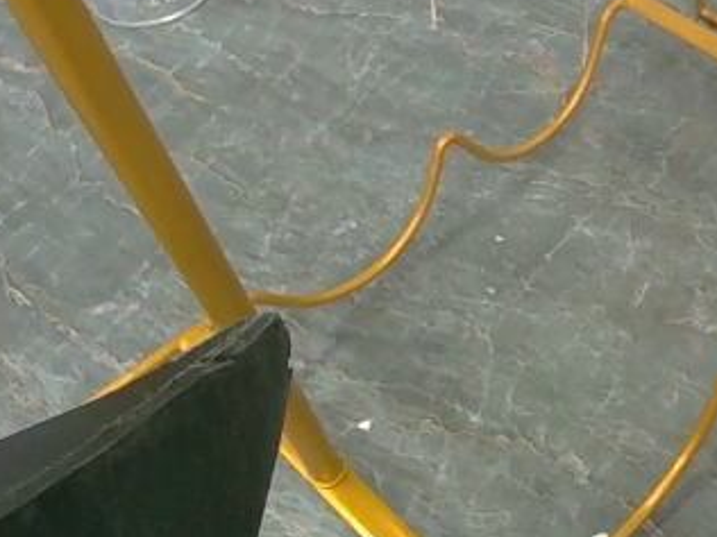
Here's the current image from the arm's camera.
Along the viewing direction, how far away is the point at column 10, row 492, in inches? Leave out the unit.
4
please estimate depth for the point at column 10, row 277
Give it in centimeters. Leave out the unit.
46
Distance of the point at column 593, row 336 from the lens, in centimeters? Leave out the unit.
38
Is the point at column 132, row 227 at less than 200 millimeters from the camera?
No
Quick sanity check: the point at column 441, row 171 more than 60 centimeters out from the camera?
No
